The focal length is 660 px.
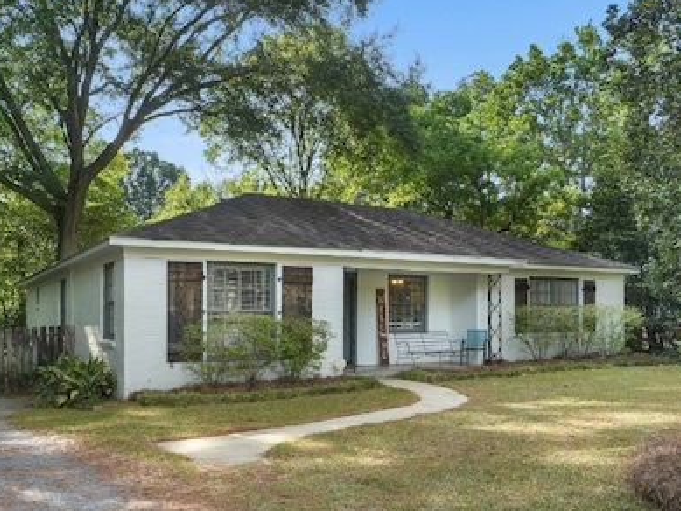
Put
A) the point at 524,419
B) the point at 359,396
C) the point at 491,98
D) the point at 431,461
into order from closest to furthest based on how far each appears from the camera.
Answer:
the point at 431,461 < the point at 524,419 < the point at 359,396 < the point at 491,98

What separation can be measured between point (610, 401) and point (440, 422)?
3105 mm

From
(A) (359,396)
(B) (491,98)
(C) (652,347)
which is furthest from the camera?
(B) (491,98)

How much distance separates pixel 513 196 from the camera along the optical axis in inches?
962

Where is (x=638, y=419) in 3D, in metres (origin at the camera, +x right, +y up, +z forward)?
(3.62, -1.99, 7.86)

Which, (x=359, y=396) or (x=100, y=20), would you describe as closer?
(x=359, y=396)

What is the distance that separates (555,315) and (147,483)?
1248 cm

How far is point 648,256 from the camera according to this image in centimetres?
2038

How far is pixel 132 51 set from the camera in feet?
59.8

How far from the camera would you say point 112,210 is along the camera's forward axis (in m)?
26.8

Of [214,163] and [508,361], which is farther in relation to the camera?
[214,163]

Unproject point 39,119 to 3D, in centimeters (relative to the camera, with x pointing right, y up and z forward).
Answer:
(-928, 418, 2099)

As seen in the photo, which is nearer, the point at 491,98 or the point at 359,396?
the point at 359,396

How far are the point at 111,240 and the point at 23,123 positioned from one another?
347 inches

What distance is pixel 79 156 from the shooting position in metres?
17.8

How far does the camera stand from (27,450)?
22.9 feet

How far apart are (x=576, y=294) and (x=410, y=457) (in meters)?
12.5

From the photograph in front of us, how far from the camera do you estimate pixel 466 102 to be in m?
27.6

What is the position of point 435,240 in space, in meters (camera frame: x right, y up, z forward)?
(2.26, 0.35, 15.69)

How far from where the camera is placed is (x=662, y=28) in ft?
50.5

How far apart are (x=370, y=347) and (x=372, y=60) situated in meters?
8.55

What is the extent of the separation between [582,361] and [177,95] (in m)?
12.7

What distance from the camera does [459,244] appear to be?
15.9 m
